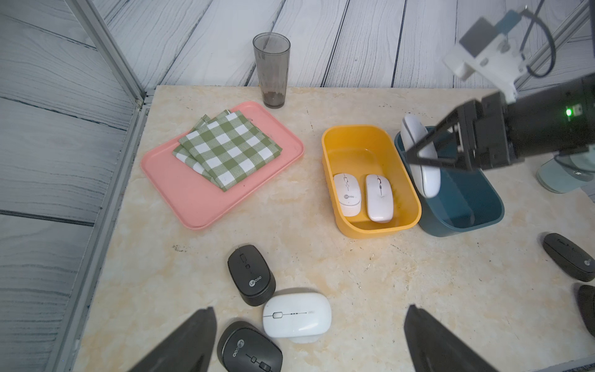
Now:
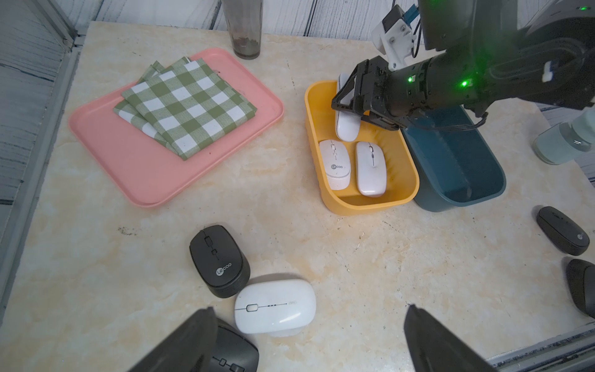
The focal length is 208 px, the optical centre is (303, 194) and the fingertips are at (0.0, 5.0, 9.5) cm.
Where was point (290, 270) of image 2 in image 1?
[309, 285]
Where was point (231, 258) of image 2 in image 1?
[261, 272]
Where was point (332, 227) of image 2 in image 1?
[346, 248]
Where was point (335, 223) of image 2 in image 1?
[347, 245]
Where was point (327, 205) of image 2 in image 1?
[340, 229]
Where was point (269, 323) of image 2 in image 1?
[291, 330]
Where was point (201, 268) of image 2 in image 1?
[237, 280]
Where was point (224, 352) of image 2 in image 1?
[254, 351]
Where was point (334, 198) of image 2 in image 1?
[346, 224]
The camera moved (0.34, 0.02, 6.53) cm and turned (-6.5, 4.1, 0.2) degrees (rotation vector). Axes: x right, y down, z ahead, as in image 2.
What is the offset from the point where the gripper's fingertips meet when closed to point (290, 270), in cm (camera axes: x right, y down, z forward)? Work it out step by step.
Same point in image 1: (309, 285)
Lens distortion: small, but non-square pixels can throw off triangulation
Depth ≈ 31.0 cm
Right of the camera ≈ -2.0 cm
Down from the camera ≈ 10.5 cm
From the fingertips = (right, down, depth) - fingertips = (-2.0, 10.5, 31.0) - (0.0, 5.0, 9.5) = (-2.0, 5.5, 21.5) cm
If I closed now, would that point be between the fingertips? no
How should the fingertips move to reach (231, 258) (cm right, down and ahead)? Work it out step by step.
Same point in image 1: (261, 272)
Lens distortion: small
Corrected for the turn = (261, 272) rotated by (6.5, -4.1, -0.2) degrees = (247, 247)
Shift in x = 247 - 231 = 16 px
Pixels from centre = 247 - 303 = -56 px
Depth = (focal length · move right - pixels from centre · move ahead) / shift = (208 · 0.34 - (-56) · 6.53) / 16 = (70.72 - (-365.68)) / 16 = 436.4 / 16 = 27.3 cm
Right of the camera ≈ -9.4 cm
Down from the camera ≈ 7.8 cm
From the fingertips = (right, down, depth) - fingertips = (-9.4, 7.8, 27.3) - (0.0, 5.0, 9.5) = (-9.4, 2.8, 17.8) cm
If I closed now, would that point be between the fingertips? no
